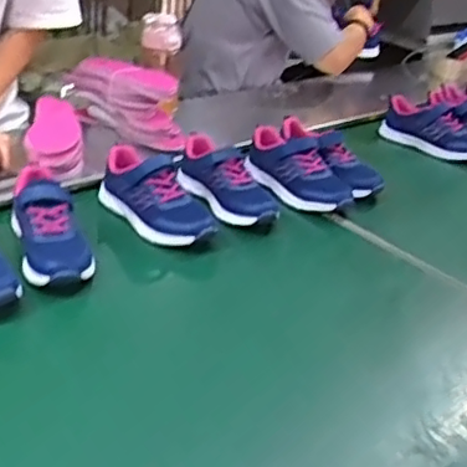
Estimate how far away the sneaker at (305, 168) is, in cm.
120.9
